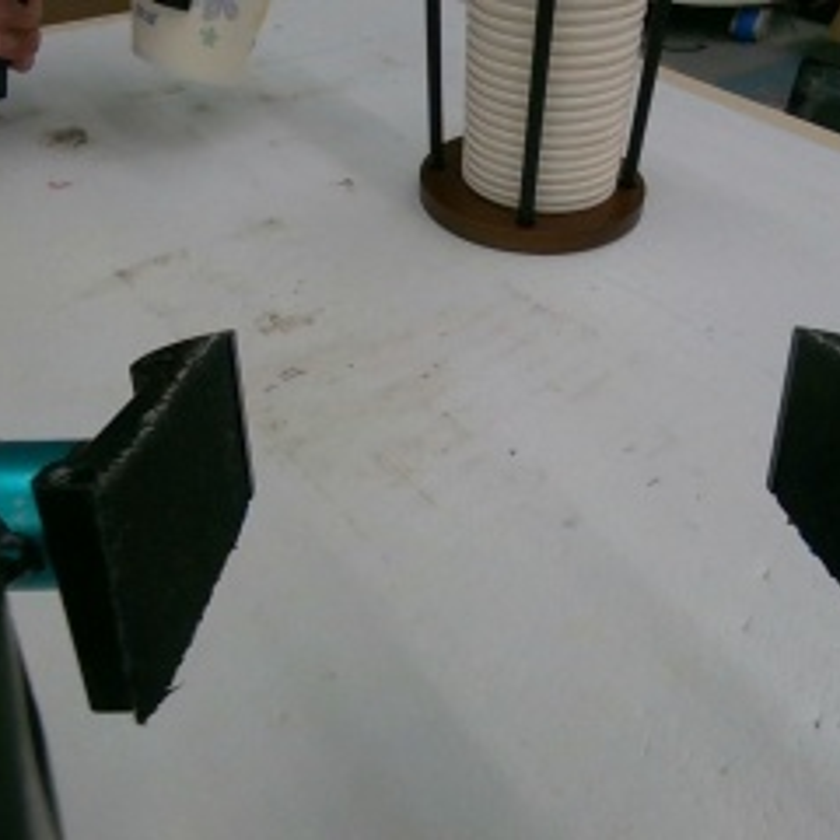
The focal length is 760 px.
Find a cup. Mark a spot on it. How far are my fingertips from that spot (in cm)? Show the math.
Where the fingertips would meet: at (510, 463), depth ≈ 11.2 cm
Cup: at (208, 50), depth ≈ 36.9 cm
Forward = object depth − fingertip depth = 36.9 − 11.2 = 25.7 cm
Right of the fingertips ≈ -12.7 cm
Down from the fingertips ≈ -18.6 cm
Distance = √(forward² + right² + down²) = √(25.7² + (-12.7)² + (-18.6)²) = 34.2 cm
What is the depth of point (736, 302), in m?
0.31
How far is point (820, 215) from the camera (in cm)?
36.5
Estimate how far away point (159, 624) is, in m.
0.08
